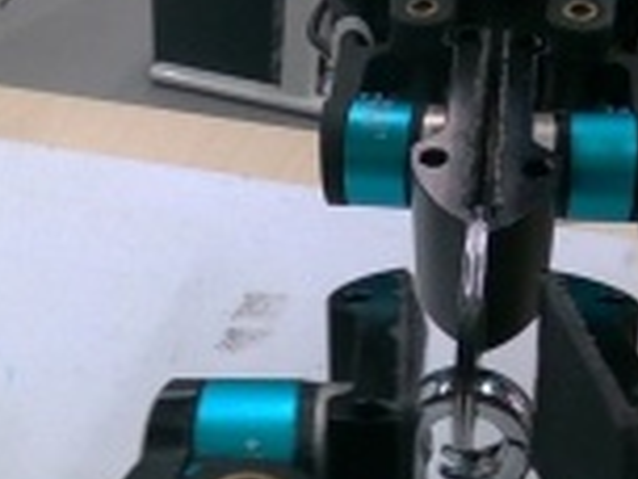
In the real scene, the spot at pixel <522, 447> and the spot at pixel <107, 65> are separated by 231.3 cm, point to point.
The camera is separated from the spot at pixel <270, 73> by 217.6 cm.
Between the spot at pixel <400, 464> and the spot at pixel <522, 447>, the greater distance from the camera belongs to the spot at pixel <522, 447>.
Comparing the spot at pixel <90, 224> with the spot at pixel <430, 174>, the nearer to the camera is the spot at pixel <430, 174>.
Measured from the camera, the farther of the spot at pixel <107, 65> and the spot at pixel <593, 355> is the spot at pixel <107, 65>.
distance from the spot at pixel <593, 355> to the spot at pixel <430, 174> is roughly 4.7 cm
